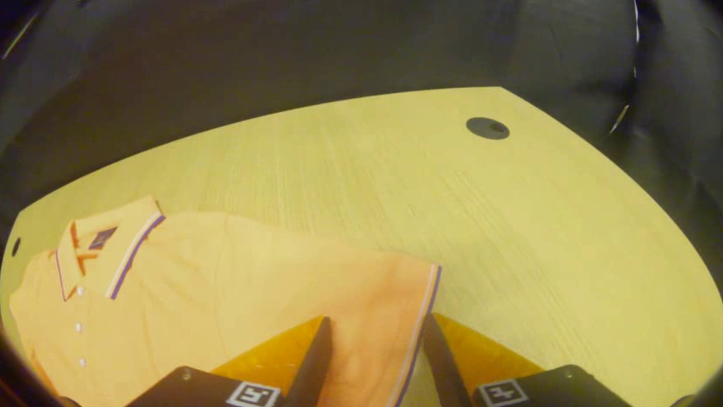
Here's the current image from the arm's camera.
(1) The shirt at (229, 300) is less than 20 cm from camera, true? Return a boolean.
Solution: True
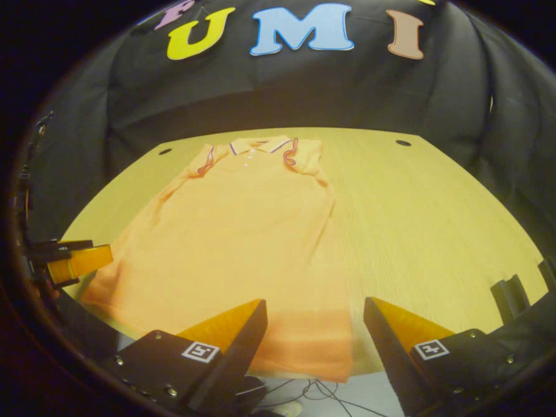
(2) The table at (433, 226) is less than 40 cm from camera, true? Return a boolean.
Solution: True
